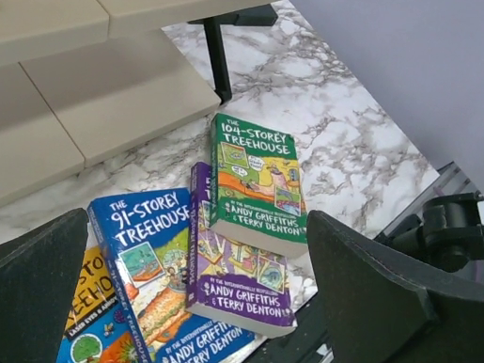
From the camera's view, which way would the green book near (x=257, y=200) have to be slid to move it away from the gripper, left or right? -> Right.
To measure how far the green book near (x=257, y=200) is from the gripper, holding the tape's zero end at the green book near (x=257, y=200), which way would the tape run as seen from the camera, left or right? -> Left.
